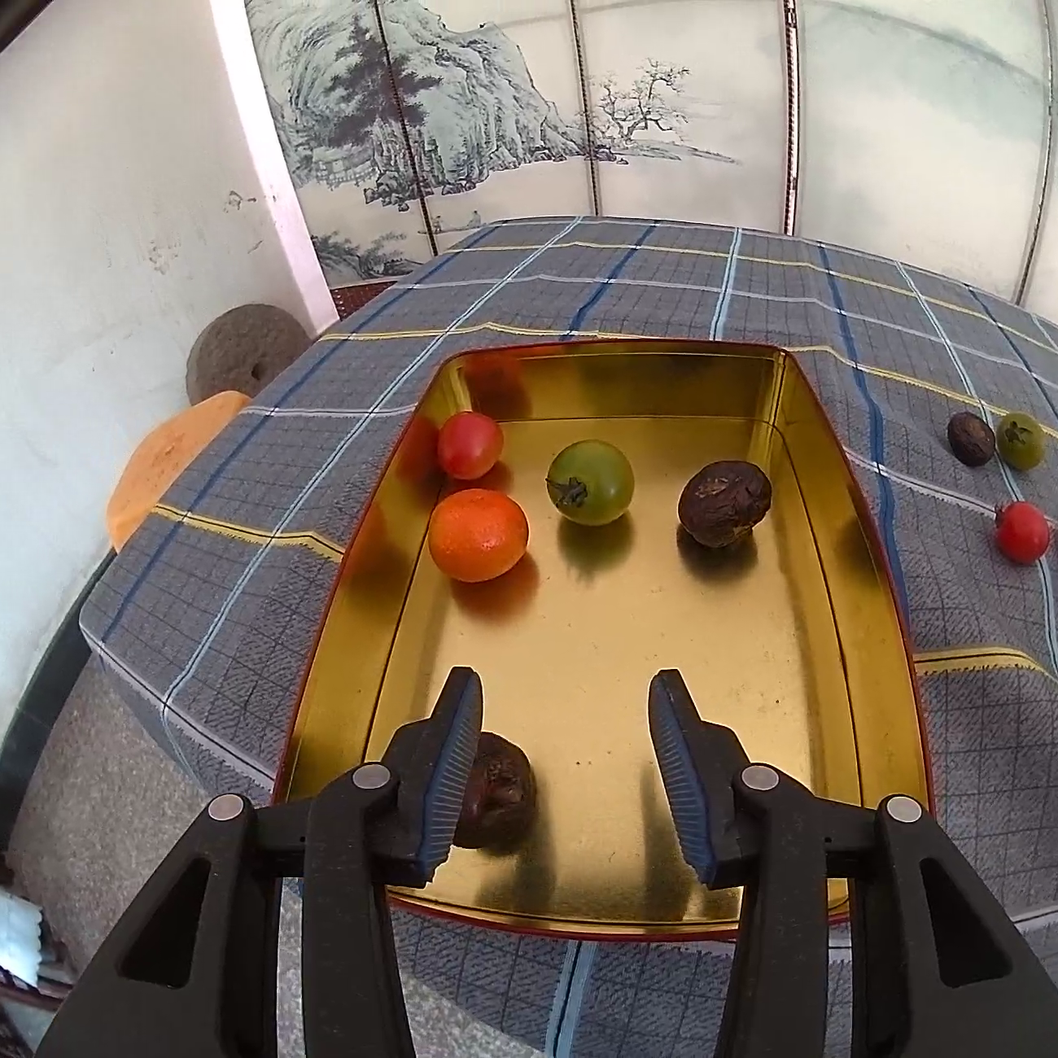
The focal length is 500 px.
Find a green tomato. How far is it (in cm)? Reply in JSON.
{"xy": [591, 481], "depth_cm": 19.7}
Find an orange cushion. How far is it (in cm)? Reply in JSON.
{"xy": [170, 465], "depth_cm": 61.5}
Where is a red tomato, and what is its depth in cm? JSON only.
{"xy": [469, 444], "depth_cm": 22.9}
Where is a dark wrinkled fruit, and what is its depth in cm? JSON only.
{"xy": [725, 503], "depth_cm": 18.8}
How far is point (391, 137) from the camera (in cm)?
93.1
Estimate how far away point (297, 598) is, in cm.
20.8
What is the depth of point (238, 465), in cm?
29.3
